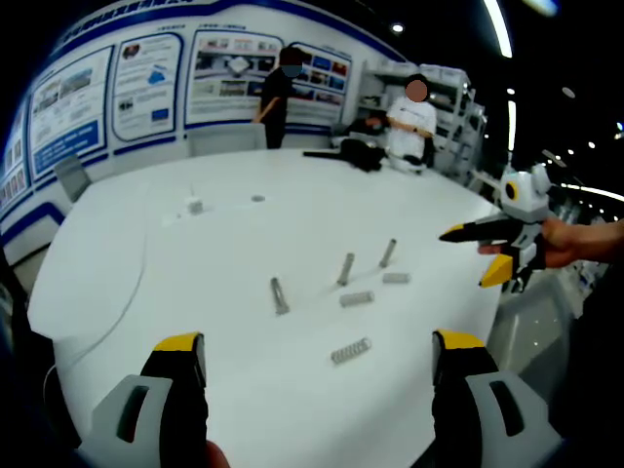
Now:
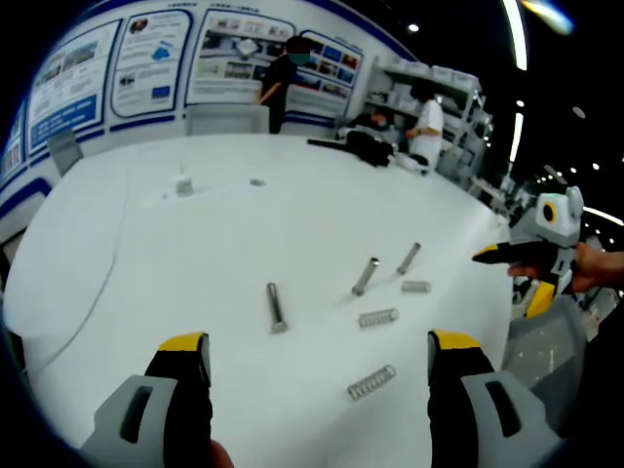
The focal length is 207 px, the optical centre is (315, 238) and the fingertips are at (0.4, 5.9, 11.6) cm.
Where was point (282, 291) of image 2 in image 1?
[283, 282]
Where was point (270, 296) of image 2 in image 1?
[274, 288]
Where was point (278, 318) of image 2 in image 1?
[280, 303]
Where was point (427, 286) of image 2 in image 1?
[407, 277]
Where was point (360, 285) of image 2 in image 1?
[343, 277]
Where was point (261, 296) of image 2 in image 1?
[266, 289]
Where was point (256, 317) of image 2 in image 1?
[261, 305]
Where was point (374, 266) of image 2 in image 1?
[351, 260]
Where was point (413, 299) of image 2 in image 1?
[395, 289]
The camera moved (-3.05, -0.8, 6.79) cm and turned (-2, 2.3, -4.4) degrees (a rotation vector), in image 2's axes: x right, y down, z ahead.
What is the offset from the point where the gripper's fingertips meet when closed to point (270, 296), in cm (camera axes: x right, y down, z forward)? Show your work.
Match in image 1: (274, 288)
Lens distortion: small
Without the rotation = (274, 288) rotated by (2, -2.3, 4.4) degrees = (262, 277)
Disparity in y = 277 - 296 = -19 px
Pixels from centre = 277 - 238 = 39 px
Depth = (focal length · move down - pixels from centre · move ahead) / disparity = (207 · (-0.8) - 39 · 6.79) / (-19) = (-165.6 - 264.81) / (-19) = -430.41 / (-19) = 22.7 cm
Right of the camera ≈ -5.2 cm
Down from the camera ≈ 6.7 cm
Offset = (right, down, depth) - fingertips = (-5.2, 6.7, 22.7) - (0.4, 5.9, 11.6) = (-5.6, 0.8, 11.1) cm
Between the fingers? no
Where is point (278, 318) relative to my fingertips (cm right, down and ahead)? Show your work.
Match in image 1: (280, 303)
Lens distortion: small
Without the rotation = (280, 303) rotated by (2, -2.3, 4.4) degrees = (267, 292)
Disparity in y = 292 - 318 = -26 px
Pixels from centre = 292 - 238 = 54 px
Depth = (focal length · move down - pixels from centre · move ahead) / disparity = (207 · (-0.8) - 54 · 6.79) / (-26) = (-165.6 - 366.66) / (-26) = -532.26 / (-26) = 20.5 cm
Right of the camera ≈ -3.9 cm
Down from the camera ≈ 8.4 cm
Offset = (right, down, depth) - fingertips = (-3.9, 8.4, 20.5) - (0.4, 5.9, 11.6) = (-4.3, 2.5, 8.9) cm
Between the fingers? no
